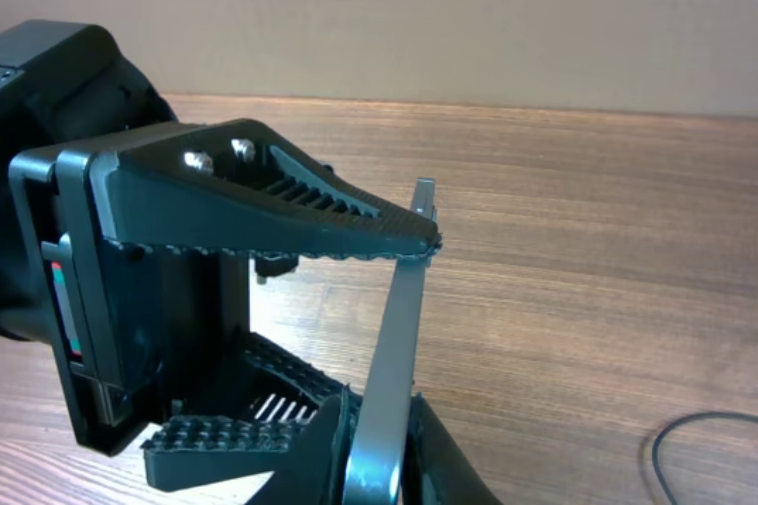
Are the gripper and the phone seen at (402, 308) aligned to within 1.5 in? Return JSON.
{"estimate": true}

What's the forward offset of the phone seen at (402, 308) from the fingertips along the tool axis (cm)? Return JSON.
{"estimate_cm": 1.4}

